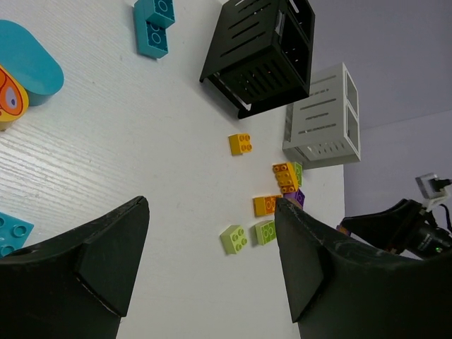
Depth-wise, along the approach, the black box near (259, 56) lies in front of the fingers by 27.2 centimeters.
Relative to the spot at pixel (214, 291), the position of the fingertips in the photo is higher.
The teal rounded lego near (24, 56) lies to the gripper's left.
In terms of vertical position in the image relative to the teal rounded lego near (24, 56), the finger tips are further down.
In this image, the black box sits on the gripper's right.
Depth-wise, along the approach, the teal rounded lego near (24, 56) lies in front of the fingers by 12.8 centimeters.
